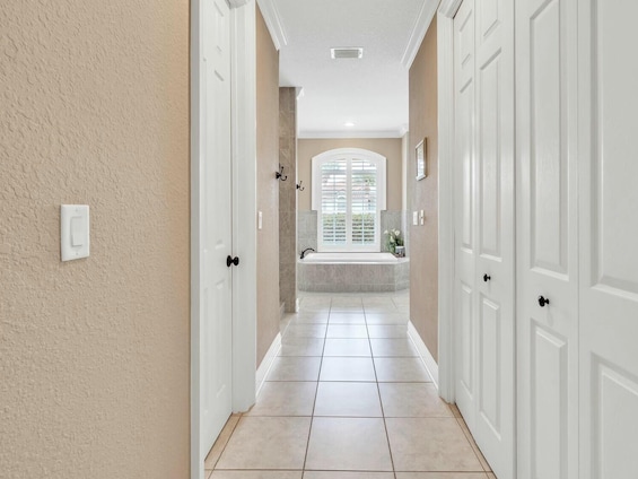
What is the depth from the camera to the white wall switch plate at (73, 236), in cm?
81.0
